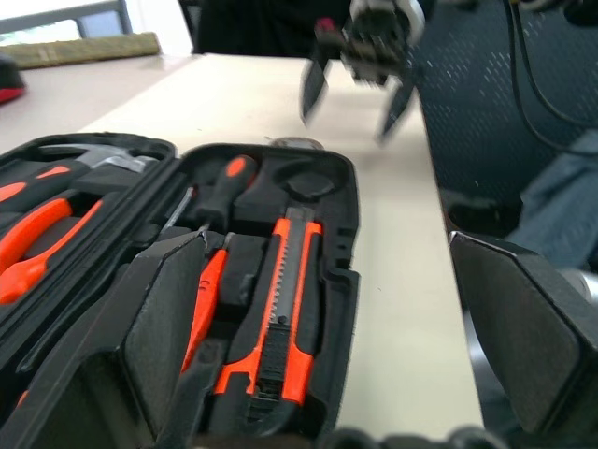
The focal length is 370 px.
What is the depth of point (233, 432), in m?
0.14
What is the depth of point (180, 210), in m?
0.25
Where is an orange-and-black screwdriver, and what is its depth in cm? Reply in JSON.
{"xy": [260, 390], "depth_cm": 15.8}
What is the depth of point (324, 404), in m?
0.14
